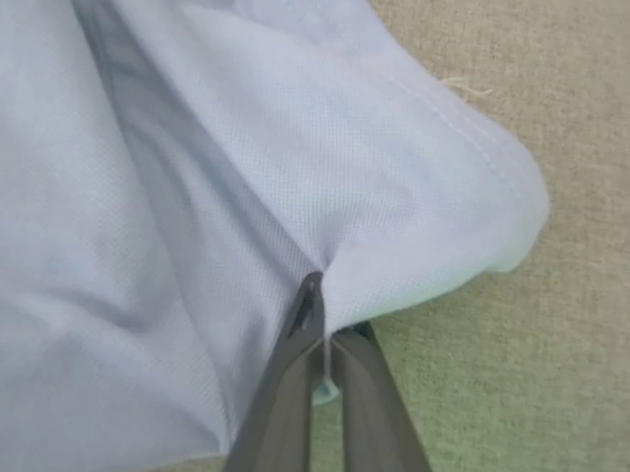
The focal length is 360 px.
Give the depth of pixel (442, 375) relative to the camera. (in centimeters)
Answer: I'd say 10.4 centimeters.
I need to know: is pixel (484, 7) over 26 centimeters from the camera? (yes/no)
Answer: No.
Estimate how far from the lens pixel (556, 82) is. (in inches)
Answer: Pixel (556, 82) sits about 5.2 inches away.
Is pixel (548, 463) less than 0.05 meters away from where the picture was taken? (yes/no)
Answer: No.
